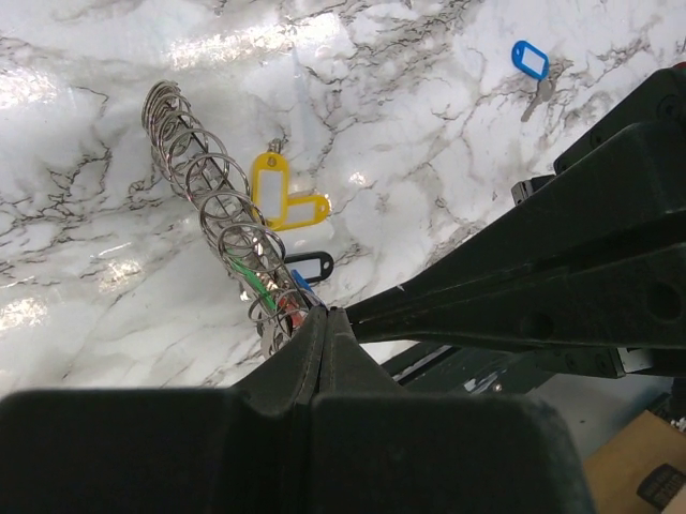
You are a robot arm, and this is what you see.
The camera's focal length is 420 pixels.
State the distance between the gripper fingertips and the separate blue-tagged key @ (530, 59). Around 33.9 centimeters.
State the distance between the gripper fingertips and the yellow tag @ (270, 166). Around 14.9 centimeters.
